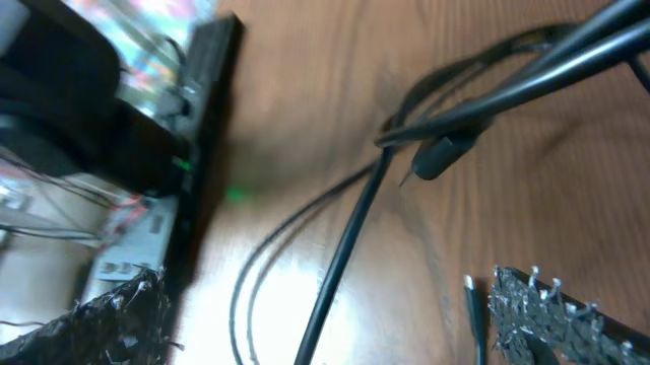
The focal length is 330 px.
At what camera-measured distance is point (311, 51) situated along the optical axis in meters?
0.328

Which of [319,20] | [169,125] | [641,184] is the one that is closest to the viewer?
[641,184]

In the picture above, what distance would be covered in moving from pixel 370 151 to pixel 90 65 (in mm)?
193

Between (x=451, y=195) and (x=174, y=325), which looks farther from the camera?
(x=174, y=325)

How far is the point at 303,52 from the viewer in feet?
1.089

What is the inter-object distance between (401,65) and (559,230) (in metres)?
0.170

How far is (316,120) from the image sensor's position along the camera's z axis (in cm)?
28.7

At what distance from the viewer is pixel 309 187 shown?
0.261m

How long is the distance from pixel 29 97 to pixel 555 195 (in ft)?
0.996

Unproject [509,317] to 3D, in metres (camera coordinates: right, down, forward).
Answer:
(0.046, 0.033, 0.079)

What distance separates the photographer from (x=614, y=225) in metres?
0.177

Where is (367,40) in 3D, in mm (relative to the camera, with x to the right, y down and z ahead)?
(42, -131, 305)

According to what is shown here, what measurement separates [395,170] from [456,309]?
0.099 metres

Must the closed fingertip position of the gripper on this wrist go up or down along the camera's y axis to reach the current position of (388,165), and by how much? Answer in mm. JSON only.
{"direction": "up", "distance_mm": 46}

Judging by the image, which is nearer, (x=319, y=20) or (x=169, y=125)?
(x=169, y=125)

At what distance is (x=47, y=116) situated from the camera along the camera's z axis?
0.188 metres

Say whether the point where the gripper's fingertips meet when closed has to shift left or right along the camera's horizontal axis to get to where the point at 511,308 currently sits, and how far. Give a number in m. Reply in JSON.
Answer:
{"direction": "right", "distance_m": 0.046}

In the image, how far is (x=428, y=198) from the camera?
22.2 centimetres

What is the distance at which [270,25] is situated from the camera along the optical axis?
14.63 inches

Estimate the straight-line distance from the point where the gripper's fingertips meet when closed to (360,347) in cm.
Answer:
12.5

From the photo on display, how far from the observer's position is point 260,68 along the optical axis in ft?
1.136

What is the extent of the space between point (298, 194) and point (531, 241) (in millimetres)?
160

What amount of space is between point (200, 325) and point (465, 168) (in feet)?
0.727

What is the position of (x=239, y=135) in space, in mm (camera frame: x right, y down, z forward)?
(-79, -44, 316)

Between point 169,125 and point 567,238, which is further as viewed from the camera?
point 169,125

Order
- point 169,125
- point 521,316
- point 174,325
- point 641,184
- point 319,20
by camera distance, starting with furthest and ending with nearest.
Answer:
point 319,20, point 169,125, point 174,325, point 641,184, point 521,316

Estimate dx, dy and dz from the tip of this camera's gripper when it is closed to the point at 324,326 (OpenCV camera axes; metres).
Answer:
(0.002, 0.059, 0.116)
